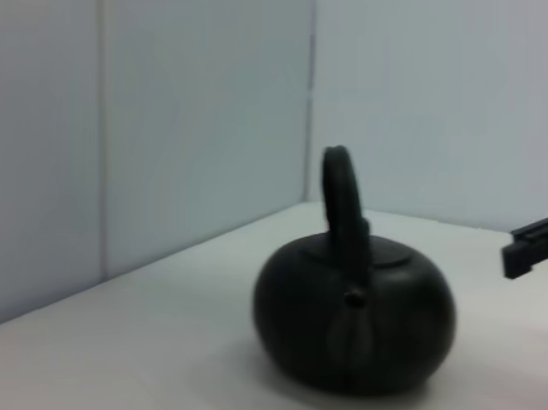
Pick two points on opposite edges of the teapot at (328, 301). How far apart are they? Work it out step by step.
Physical size ≈ 11.5 cm
Edge pixels: (266, 350), (403, 244)
Size in the image = √((403 − 266)² + (350 − 244)²) = 173 px
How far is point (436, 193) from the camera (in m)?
0.916
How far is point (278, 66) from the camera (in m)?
0.889
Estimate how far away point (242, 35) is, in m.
0.816
